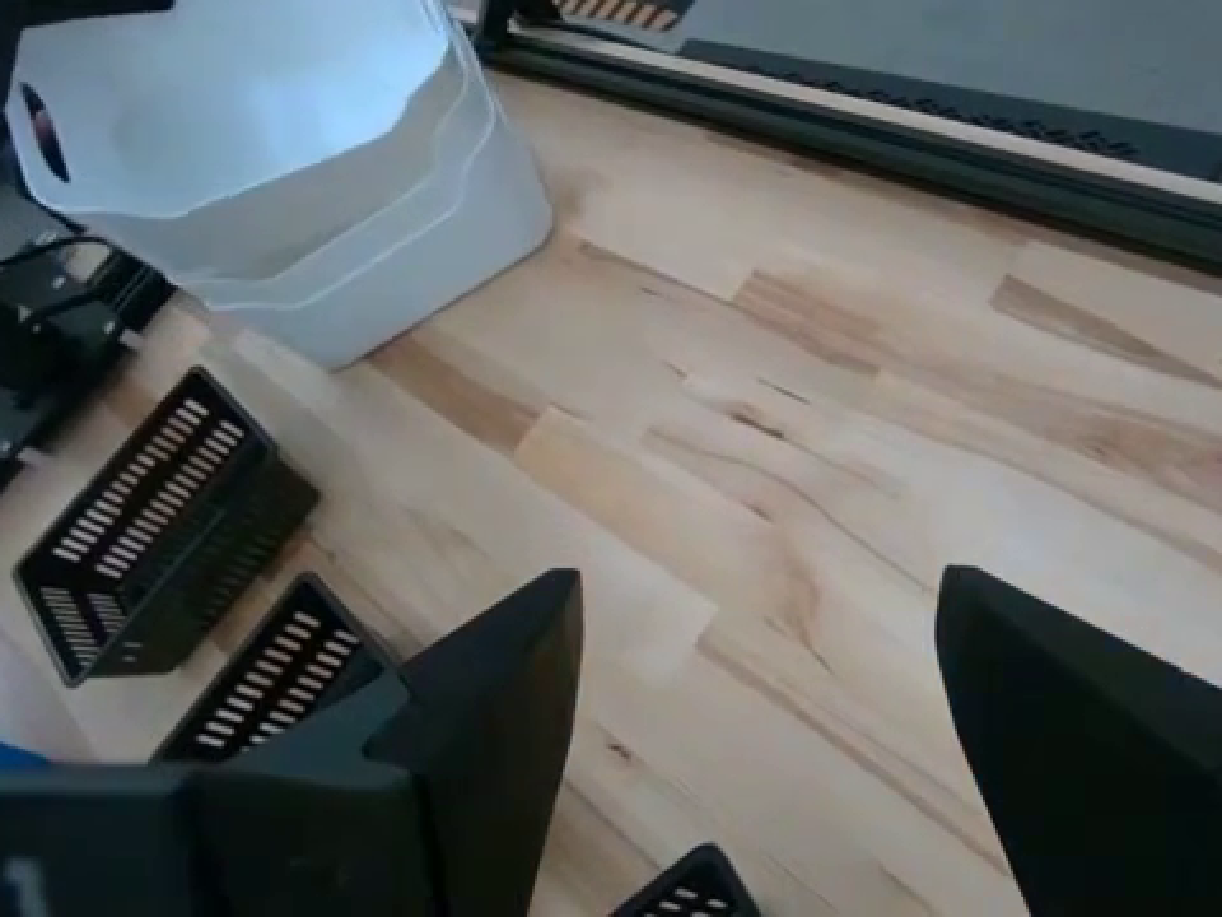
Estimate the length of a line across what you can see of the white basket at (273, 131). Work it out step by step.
True size ≈ 17.8 cm
Opposite edges: (14, 137), (421, 137)
Apparent size = 421 - 14 = 407 px
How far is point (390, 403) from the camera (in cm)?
48.9
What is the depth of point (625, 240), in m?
0.48
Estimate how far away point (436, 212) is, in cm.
43.4
